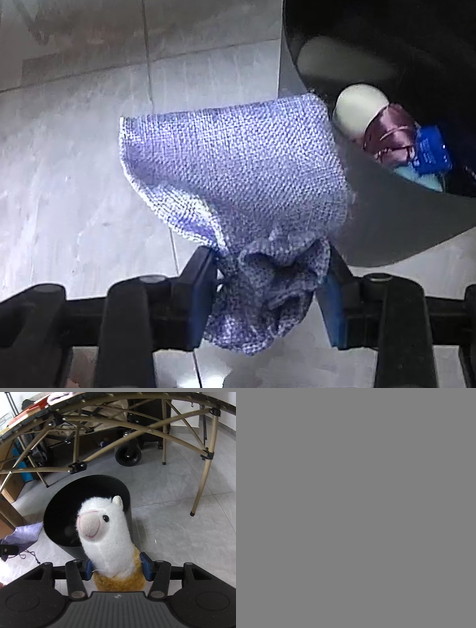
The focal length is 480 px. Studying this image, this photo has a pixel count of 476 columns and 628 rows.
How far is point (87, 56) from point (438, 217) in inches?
18.47

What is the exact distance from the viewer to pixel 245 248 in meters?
0.13

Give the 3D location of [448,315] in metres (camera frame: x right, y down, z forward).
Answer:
(0.044, 0.026, 0.093)

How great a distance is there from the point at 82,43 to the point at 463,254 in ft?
1.71

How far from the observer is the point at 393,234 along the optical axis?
0.32 metres

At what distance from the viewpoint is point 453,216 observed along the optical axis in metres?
0.25

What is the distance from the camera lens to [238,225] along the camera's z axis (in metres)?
0.14

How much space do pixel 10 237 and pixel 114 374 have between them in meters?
0.49

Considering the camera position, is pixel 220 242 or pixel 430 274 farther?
pixel 430 274

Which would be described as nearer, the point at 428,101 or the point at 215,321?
the point at 215,321

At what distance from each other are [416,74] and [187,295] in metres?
0.45

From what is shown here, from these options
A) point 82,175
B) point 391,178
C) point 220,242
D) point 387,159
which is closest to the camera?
point 220,242

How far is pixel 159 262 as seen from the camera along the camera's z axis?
49.4 cm

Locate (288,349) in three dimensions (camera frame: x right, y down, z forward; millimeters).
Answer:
(48, 155, 462)

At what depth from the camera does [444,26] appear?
391 mm

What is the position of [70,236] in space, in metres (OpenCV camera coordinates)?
(-0.181, 0.049, 0.502)

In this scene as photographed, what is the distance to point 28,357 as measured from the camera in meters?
0.07

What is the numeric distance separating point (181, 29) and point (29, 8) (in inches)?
9.02

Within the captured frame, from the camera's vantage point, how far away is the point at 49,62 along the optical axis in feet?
1.86

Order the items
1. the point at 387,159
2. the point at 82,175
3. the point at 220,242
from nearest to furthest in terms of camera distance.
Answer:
the point at 220,242 < the point at 387,159 < the point at 82,175

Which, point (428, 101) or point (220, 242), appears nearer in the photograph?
point (220, 242)

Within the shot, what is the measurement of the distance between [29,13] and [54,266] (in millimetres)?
349

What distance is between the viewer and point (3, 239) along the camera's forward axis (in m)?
0.50
